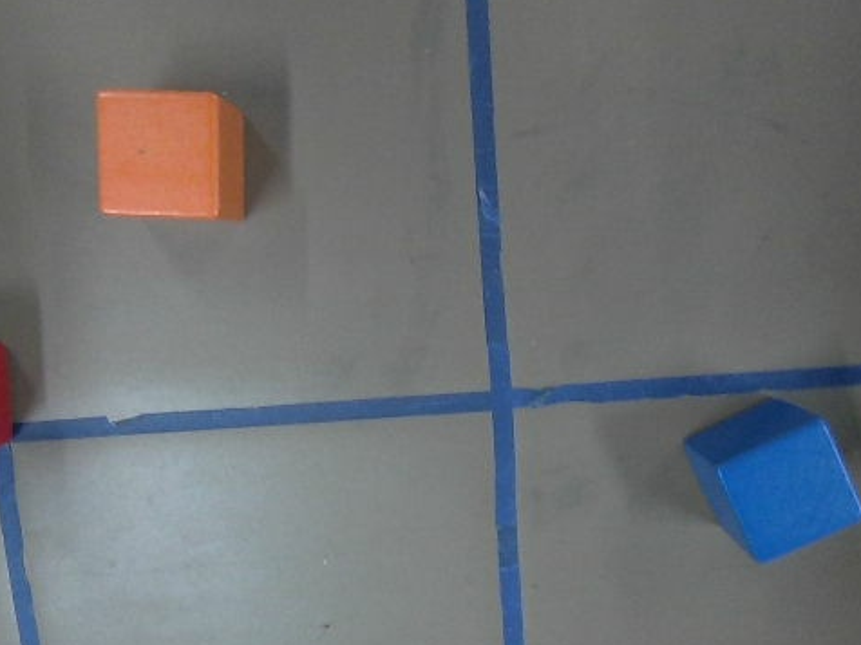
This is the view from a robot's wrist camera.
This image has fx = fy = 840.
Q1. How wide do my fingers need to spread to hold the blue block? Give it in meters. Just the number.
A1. 0.059

